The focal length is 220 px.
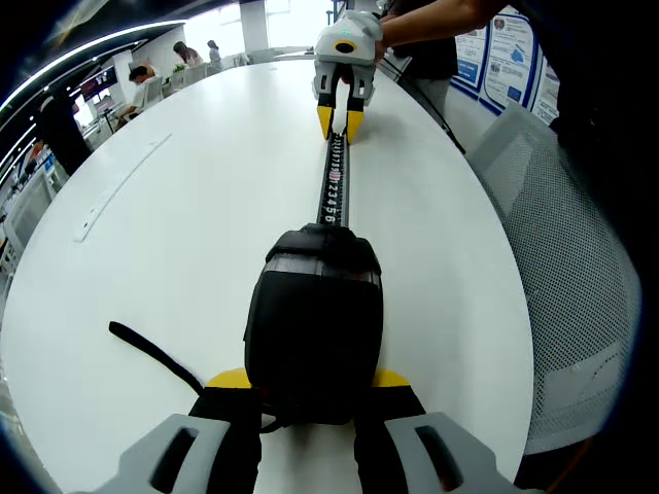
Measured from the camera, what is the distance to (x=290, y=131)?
0.974ft

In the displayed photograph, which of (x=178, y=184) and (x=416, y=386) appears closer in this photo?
(x=416, y=386)

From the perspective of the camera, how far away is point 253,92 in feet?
1.56

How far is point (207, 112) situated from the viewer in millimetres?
397

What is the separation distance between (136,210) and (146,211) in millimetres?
27

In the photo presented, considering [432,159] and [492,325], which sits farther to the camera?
[432,159]

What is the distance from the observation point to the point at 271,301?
0.07 metres

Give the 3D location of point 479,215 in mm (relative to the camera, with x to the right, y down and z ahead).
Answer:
(194, -54, 206)

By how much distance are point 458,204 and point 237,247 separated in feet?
0.81

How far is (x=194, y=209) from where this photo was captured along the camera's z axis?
0.20 meters

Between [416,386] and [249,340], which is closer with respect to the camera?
[249,340]

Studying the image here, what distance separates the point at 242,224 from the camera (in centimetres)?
19.2

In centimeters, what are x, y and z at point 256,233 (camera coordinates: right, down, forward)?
(-5.4, -2.4, 18.6)

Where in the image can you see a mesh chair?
(561, 258)

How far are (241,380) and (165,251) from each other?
0.16 meters

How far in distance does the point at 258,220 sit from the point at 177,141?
319 mm

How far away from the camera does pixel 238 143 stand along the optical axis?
0.921 ft

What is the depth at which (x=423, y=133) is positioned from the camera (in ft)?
1.04
